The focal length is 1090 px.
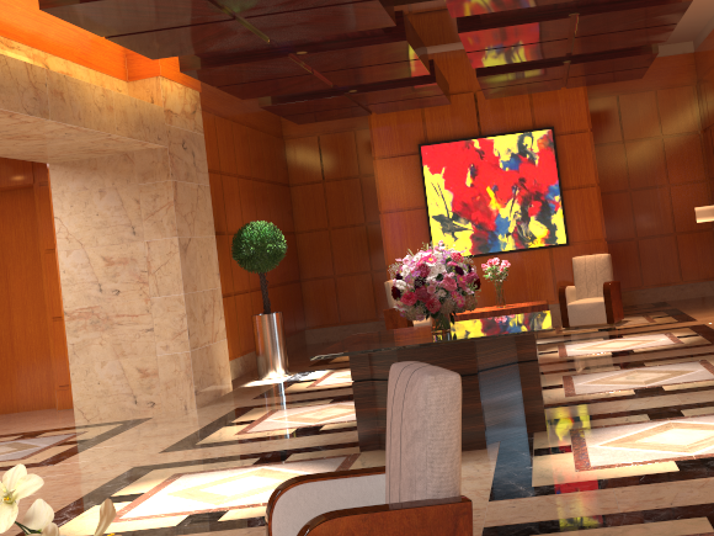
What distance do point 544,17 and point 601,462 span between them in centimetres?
484

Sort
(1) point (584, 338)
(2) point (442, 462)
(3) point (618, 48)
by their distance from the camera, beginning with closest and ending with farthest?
(2) point (442, 462), (3) point (618, 48), (1) point (584, 338)

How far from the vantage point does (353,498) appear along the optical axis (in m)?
3.98

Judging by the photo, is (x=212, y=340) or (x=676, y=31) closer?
(x=212, y=340)

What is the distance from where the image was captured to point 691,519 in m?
4.91

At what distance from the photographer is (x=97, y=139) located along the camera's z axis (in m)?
10.4

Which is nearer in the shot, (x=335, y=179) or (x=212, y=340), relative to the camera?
(x=212, y=340)

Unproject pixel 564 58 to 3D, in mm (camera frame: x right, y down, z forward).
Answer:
(2437, -2459, 12554)

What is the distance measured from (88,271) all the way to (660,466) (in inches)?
291

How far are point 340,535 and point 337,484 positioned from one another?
0.63 m

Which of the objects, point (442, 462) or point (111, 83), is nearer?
point (442, 462)

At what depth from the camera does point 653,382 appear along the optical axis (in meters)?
9.09

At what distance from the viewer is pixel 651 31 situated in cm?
1088

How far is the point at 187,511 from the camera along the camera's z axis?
666 cm

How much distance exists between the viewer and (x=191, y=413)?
37.2 feet

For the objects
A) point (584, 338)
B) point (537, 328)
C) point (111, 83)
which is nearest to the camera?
point (537, 328)

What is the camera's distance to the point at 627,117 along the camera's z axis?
17484 mm

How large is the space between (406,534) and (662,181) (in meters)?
15.0

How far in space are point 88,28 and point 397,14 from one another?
3009 millimetres

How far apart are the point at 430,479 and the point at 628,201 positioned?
14.7m

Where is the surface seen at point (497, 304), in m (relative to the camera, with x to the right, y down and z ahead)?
(1.69, 0.44, 13.06)

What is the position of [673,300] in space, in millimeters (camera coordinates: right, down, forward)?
(5165, 534, 17513)

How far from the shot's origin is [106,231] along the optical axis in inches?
463
